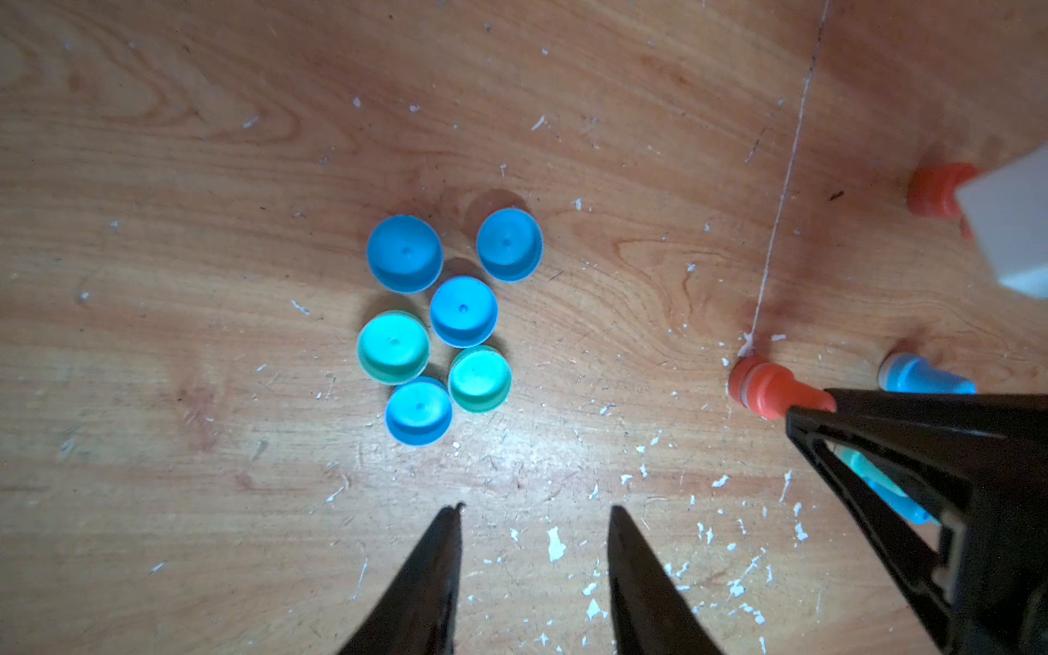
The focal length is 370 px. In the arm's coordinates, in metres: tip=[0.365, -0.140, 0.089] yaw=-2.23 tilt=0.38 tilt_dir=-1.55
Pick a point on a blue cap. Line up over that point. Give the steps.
Blue cap: pixel (405, 251)
Going straight down, the gripper lands at: (484, 408)
Error right in the image ≈ -0.027 m
Error up in the image ≈ 0.063 m
Image right, in the arm's axes = (cos(yaw), sin(yaw)) = (cos(-2.23), sin(-2.23)) = (-0.612, -0.790)
Image up, in the arm's axes = (-sin(yaw), cos(yaw)) = (0.790, -0.612)
Move = error right · image right + error up · image up = -0.027 · (-0.612, -0.790) + 0.063 · (0.790, -0.612) = (0.066, -0.017) m
Goal = tip + move = (0.365, -0.140) + (0.066, -0.017) = (0.431, -0.157) m
Distance to move = √(0.066² + (-0.017)²) = 0.068 m
Lined up before moving (within 0.02 m)? 0.068 ≥ 0.02, so no
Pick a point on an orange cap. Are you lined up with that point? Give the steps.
Orange cap: pixel (766, 387)
Going straight down, the gripper lands at: (484, 408)
Error right in the image ≈ 0.139 m
Error up in the image ≈ -0.003 m
Image right, in the arm's axes = (cos(yaw), sin(yaw)) = (cos(-2.23), sin(-2.23)) = (-0.612, -0.790)
Image up, in the arm's axes = (-sin(yaw), cos(yaw)) = (0.790, -0.612)
Move = error right · image right + error up · image up = 0.139 · (-0.612, -0.790) + (-0.003) · (0.790, -0.612) = (-0.087, -0.108) m
Goal = tip + move = (0.365, -0.140) + (-0.087, -0.108) = (0.278, -0.248) m
Distance to move = √((-0.087)² + (-0.108)²) = 0.139 m
Lined up (within 0.02 m)? 0.139 ≥ 0.02, so no
